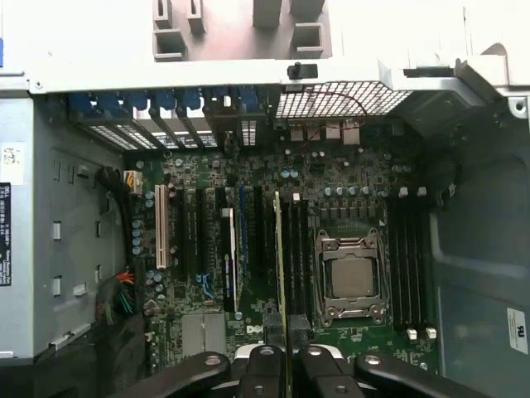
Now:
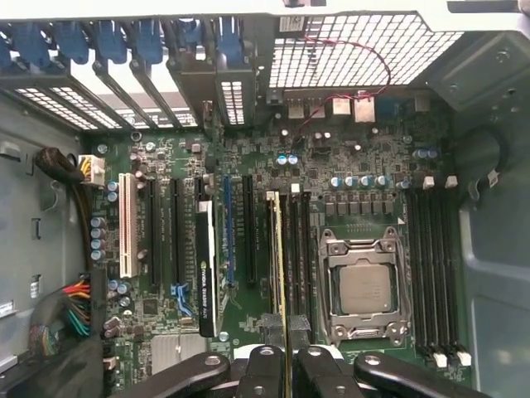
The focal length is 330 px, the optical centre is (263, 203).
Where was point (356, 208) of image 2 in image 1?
[345, 213]
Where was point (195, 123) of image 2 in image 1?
[215, 144]
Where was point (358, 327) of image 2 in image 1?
[347, 308]
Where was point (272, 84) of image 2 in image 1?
[277, 116]
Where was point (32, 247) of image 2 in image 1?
[95, 243]
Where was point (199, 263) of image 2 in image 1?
[223, 256]
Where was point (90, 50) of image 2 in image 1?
[148, 100]
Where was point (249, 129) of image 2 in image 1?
[259, 149]
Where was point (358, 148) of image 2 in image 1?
[346, 164]
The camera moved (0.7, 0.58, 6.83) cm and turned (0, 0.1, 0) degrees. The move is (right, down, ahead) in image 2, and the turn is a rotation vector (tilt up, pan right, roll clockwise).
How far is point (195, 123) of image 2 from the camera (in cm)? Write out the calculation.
In image 1: (215, 144)
Lens distortion: small
Without the rotation = (215, 144) rotated by (0, -0.1, 0) degrees = (214, 144)
Parallax in y = 144 - 123 = 21 px
Pixels from centre = 144 - 203 = -59 px
Depth = (focal length * move down - pixels from centre * move ahead) / parallax = (330 * 0.58 - (-59) * 6.83) / 21 = (191.4 - (-402.97)) / 21 = 594.37 / 21 = 28.3 cm
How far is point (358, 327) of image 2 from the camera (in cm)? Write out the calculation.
In image 1: (347, 308)
Lens distortion: small
Without the rotation = (347, 308) rotated by (0, -0.1, 0) degrees = (346, 308)
Parallax in y = 308 - 327 = -19 px
Pixels from centre = 308 - 203 = 105 px
Depth = (focal length * move down - pixels from centre * move ahead) / parallax = (330 * 0.58 - 105 * 6.83) / (-19) = (191.4 - 717.15) / (-19) = -525.75 / (-19) = 27.7 cm
